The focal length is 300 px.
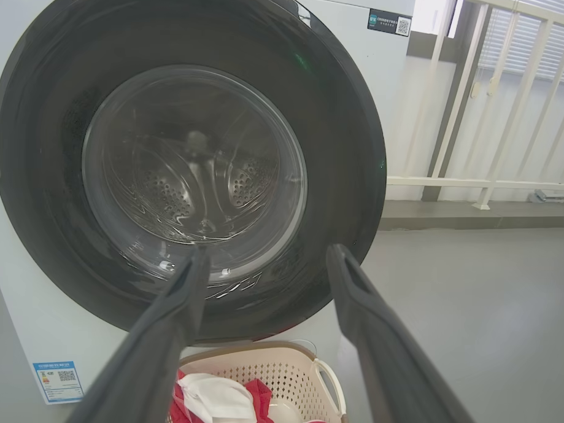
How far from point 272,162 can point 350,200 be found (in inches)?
5.03

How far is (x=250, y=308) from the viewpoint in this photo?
469mm

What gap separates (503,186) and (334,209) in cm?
168.0

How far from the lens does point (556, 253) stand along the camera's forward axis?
1.341 meters

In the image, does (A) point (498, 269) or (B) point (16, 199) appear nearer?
(B) point (16, 199)

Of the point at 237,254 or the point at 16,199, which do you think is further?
the point at 237,254

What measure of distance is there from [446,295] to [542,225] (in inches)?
41.47

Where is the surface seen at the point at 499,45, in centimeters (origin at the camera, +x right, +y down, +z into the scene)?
(98.6, -75.1, 133.4)

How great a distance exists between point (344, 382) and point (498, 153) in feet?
4.896

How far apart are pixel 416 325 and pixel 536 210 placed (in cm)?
133.5

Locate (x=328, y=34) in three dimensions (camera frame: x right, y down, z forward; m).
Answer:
(0.049, -0.186, 0.309)

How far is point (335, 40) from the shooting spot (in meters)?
0.311

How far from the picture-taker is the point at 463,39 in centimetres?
134.0

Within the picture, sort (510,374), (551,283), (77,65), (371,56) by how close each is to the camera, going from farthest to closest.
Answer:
(551,283) → (510,374) → (371,56) → (77,65)

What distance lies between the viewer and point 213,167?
1.503 feet

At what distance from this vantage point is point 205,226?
1.635 ft

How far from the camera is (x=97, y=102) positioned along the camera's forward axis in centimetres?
34.5

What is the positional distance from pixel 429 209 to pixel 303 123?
1461 millimetres

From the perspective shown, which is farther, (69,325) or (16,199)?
(69,325)

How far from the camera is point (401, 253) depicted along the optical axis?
1.268 meters

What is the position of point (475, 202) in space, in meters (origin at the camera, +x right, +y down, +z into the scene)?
(1.104, -0.052, 1.733)

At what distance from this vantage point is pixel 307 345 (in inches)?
24.01

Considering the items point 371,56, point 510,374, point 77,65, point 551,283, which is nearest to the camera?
point 77,65
